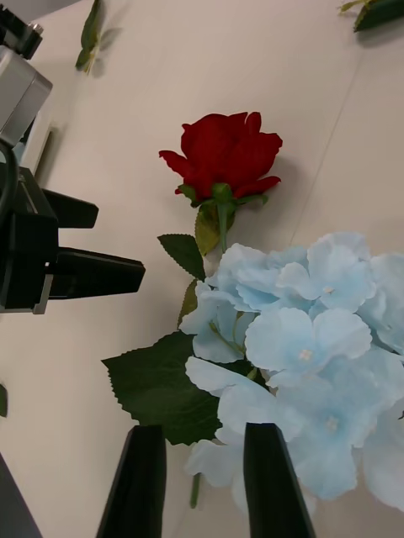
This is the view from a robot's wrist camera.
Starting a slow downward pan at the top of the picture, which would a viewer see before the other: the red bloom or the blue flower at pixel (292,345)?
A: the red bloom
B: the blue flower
A

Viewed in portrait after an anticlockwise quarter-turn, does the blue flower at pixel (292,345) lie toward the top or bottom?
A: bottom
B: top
B

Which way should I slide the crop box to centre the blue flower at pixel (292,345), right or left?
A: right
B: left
A

